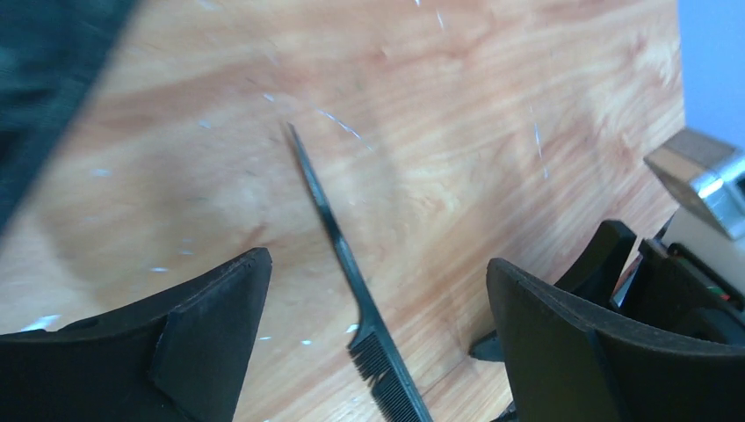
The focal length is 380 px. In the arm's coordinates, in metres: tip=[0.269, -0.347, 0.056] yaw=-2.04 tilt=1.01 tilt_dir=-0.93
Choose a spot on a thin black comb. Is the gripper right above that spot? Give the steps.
Thin black comb: pixel (379, 362)
Spot straight below the gripper: (326, 251)
Offset right in the image ≈ 0.035 m
Offset up in the image ≈ -0.063 m
Image right, in the arm's axes = (cos(yaw), sin(yaw)) = (cos(-2.04), sin(-2.04)) = (-0.452, -0.892)
Image up, in the arm's axes = (-sin(yaw), cos(yaw)) = (0.892, -0.452)
Move = offset right × image right + offset up × image up = 0.035 × (-0.452, -0.892) + (-0.063) × (0.892, -0.452) = (-0.072, -0.003) m
New position = tip + move = (0.269, -0.347) + (-0.072, -0.003) = (0.197, -0.350) m
Distance to move = √((-0.072)² + (-0.003)²) = 0.072 m
Lined up (within 0.02 m)? 0.072 ≥ 0.02, so no
